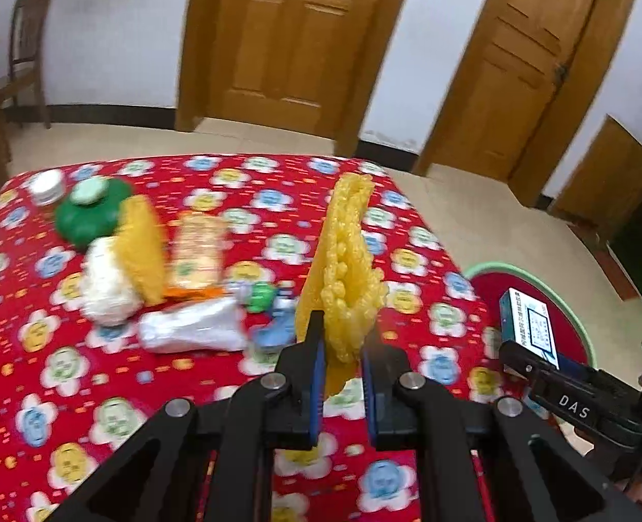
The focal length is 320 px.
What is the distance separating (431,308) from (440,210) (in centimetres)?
135.7

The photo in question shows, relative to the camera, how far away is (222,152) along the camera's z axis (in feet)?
4.677

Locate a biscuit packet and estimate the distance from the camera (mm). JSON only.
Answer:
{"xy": [197, 254], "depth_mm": 240}

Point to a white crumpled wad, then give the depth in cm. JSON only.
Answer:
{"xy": [107, 282], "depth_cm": 18.1}

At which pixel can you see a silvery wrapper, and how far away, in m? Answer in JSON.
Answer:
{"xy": [192, 328], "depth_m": 0.191}

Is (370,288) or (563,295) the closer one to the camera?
(370,288)

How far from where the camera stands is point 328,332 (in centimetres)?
10.8

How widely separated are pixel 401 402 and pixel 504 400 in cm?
2.8

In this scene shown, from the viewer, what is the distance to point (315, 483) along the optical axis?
0.160 m

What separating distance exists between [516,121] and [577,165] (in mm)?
546

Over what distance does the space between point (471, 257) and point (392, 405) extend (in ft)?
4.530

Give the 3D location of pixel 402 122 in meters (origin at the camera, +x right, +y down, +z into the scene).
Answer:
(0.412, -0.709, 1.469)

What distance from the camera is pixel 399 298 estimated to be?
28.0 centimetres

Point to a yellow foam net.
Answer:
(346, 269)

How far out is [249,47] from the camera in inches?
53.25

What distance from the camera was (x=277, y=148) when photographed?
1.551 meters

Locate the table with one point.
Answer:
[43, 362]

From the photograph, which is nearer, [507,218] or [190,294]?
[190,294]

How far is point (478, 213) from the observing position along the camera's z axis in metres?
1.578

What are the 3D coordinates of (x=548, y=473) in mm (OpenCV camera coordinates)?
(50, 51, 46)

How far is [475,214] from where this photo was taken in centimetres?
157.2

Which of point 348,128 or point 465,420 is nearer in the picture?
point 465,420

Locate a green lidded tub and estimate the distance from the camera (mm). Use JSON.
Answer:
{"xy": [86, 213], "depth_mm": 236}
